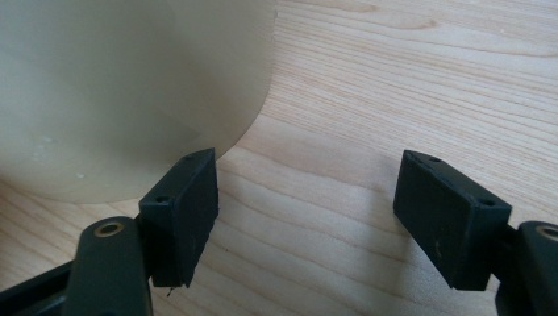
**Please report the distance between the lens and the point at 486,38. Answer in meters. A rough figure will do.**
0.15 m

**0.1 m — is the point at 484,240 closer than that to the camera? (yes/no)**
yes

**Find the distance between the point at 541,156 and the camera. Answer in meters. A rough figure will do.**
0.12 m

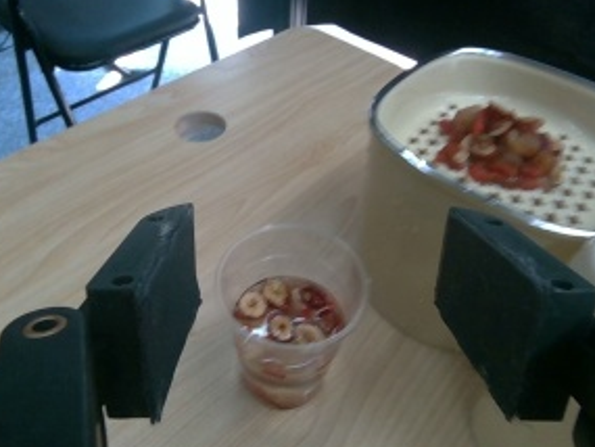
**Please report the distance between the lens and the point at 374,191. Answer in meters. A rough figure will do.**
0.26 m

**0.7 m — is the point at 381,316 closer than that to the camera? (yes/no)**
yes

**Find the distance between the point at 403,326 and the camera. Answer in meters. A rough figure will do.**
0.30 m

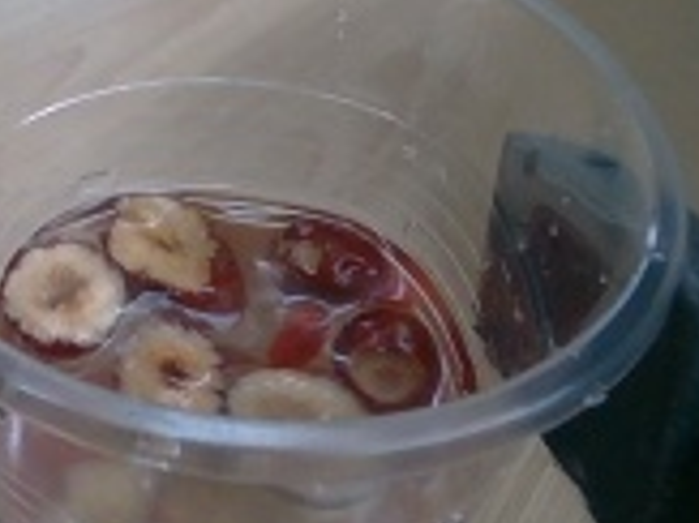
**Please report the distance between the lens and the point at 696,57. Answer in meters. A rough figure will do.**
0.14 m

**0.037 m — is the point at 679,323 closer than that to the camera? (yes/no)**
no

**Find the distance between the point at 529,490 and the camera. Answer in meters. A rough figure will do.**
0.18 m

